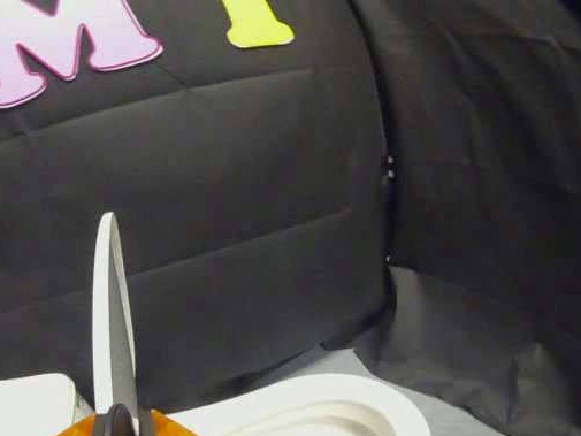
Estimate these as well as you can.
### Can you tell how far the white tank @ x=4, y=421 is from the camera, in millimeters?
It's about 329 mm away.

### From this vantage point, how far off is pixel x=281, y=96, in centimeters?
Somewhere near 89.4 cm.

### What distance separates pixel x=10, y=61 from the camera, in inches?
The depth is 21.6 in.

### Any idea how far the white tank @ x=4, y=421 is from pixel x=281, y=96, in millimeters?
roughly 964 mm

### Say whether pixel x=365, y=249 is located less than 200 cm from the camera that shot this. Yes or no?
yes

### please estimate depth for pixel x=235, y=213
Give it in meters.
Somewhere near 0.913 m.

